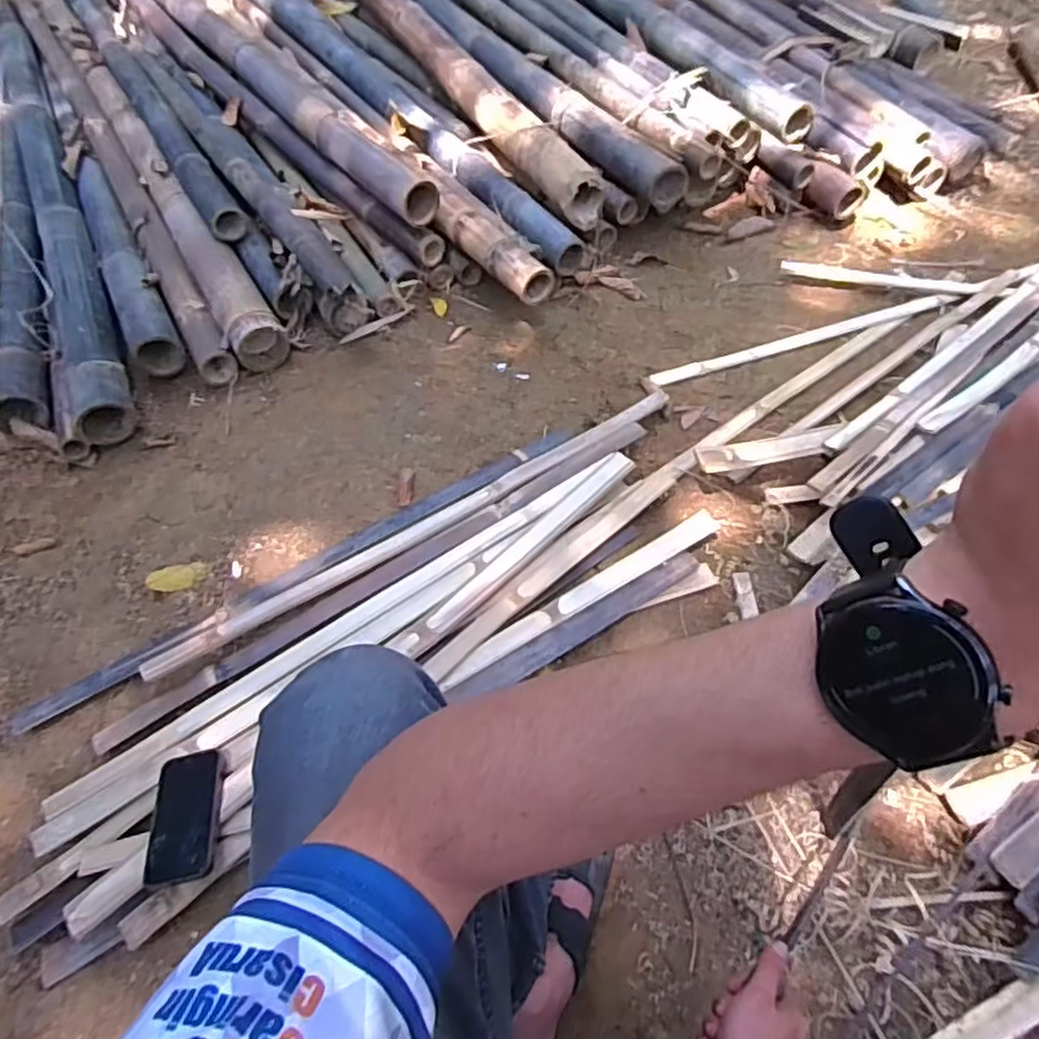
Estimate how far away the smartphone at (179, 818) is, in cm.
81.0
